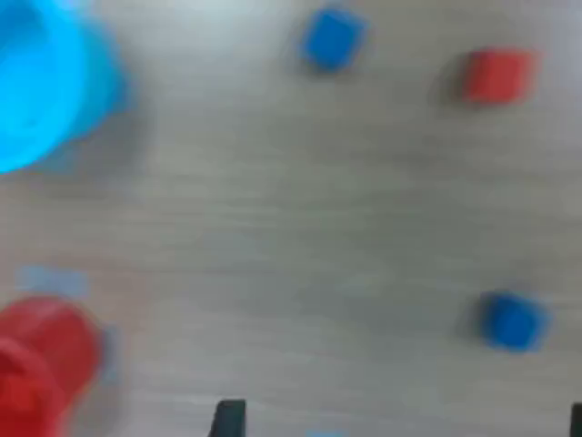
Suppose a fan blew on the blue bin at x=41, y=106 from the side that faces away from the centre of the picture. Which way would it get pushed, right or left?
=> right
If this photo were printed on thin paper and viewed from the front, which side would the red cup be on, right or left?
=> left
If you extend the line from the red cube at x=500, y=72 through the red cup beyond the red cup, does it keep heading right or left horizontally?
=> left
After exchanging the two side halves of this picture, would the left half contain the part of the blue bin at x=41, y=106?
=> no
Which sideways nudge to the blue cube at x=334, y=38 is the risky one with the red cube at x=500, y=72 nearby, right or left from the camera's view?
=> right
